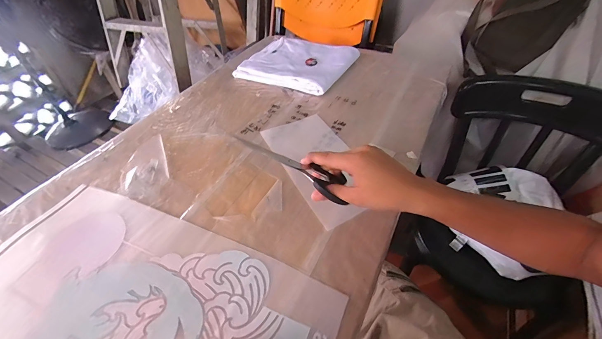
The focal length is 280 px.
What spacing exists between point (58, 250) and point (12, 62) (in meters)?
2.175

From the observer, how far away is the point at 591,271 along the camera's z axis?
31.7cm

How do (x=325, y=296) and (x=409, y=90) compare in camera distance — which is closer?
(x=325, y=296)

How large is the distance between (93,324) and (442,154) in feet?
2.964

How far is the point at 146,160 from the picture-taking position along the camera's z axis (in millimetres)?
506

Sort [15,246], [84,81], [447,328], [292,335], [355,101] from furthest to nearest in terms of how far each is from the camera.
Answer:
[84,81] → [355,101] → [447,328] → [15,246] → [292,335]

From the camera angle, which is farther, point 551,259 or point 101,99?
point 101,99

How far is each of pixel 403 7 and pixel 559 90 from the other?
706 mm

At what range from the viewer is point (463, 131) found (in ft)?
2.661

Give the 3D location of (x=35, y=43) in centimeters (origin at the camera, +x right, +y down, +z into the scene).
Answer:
(-161.0, -76.7, 169.6)

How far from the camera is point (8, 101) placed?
1.826 meters

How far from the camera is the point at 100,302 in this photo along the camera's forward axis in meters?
0.339

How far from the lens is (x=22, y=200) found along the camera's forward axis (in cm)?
46.2

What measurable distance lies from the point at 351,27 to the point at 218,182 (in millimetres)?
1052

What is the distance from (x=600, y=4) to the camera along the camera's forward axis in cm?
67.9

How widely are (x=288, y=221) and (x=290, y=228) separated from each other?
0.012 meters

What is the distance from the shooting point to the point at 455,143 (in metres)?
0.844

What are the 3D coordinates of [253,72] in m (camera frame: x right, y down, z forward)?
(-0.117, -0.241, 0.695)

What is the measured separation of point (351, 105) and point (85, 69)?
7.028 feet

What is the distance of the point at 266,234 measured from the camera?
0.400 meters

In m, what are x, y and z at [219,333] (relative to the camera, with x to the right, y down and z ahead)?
(-0.091, 0.185, 0.315)

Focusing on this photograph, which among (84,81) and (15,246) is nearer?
(15,246)

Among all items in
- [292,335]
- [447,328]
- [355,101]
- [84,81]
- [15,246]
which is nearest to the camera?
[292,335]
